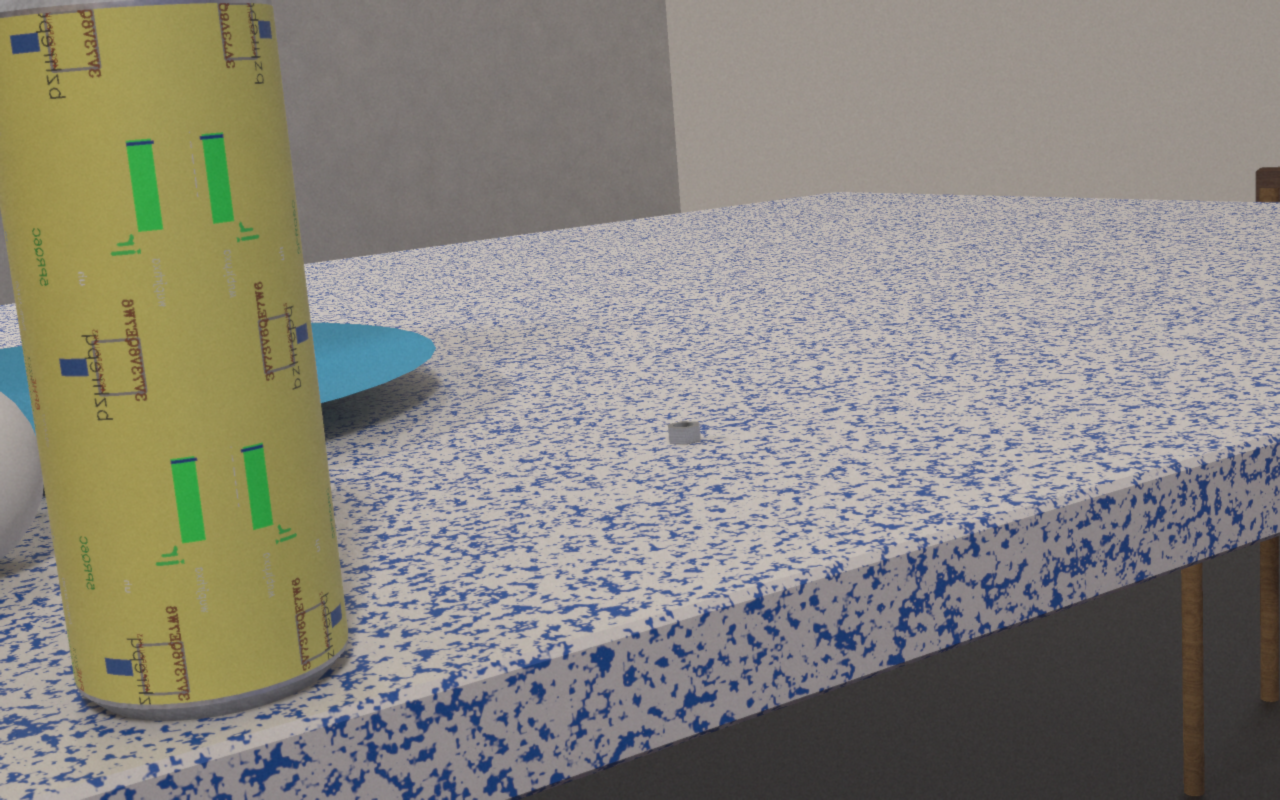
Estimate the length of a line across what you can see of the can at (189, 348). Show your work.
Physical size ≈ 5.1 cm
Edge pixels: (26, 368), (311, 334)
Apparent size = sqrt((311 - 26)^2 + (368 - 334)^2) = 287 px
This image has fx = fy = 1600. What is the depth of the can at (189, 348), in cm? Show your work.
Distance = focal length * physical size / apparent size = 1600 * 5.1 / 287 = 28.4 cm
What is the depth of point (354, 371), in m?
0.600
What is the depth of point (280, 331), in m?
0.295
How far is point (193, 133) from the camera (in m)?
0.278
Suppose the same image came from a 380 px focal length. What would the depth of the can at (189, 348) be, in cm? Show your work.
Distance = focal length * physical size / apparent size = 380 * 5.1 / 287 = 6.8 cm
